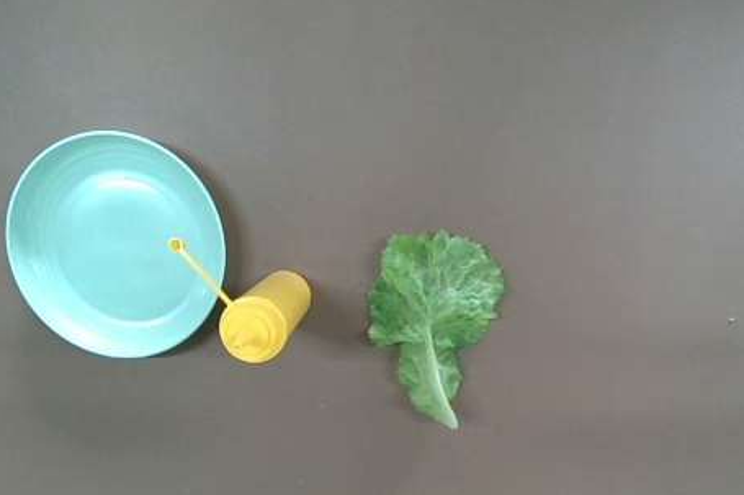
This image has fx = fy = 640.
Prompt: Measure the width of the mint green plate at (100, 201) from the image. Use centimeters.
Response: 19

